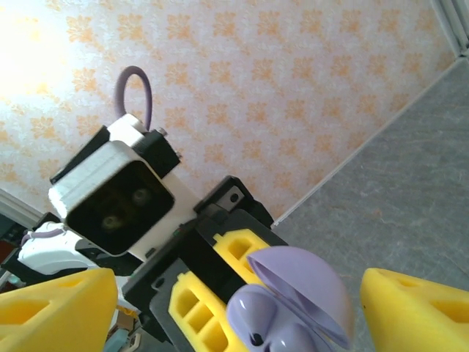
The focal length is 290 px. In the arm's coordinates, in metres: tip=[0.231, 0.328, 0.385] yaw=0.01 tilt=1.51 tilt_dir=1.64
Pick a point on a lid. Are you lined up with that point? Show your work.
Lid: pixel (308, 282)
Spot straight below the gripper: (275, 309)
Gap right in the picture ~ 0.018 m
Gap up in the picture ~ 0.000 m
Picture right, in the arm's axes = (cos(yaw), sin(yaw)) = (cos(0.01), sin(0.01)) = (1.000, 0.010)
Picture up, in the arm's axes = (-sin(yaw), cos(yaw)) = (-0.010, 1.000)
Move = gap right * picture right + gap up * picture up = 0.018 * (1.000, 0.010) + 0.000 * (-0.010, 1.000) = (0.018, 0.000) m
Goal = tip + move = (0.231, 0.328) + (0.018, 0.000) = (0.249, 0.328) m
Distance to move = sqrt(0.018**2 + 0.000**2) = 0.018 m
Lined up (within 0.02 m)? 0.018 < 0.02, so yes
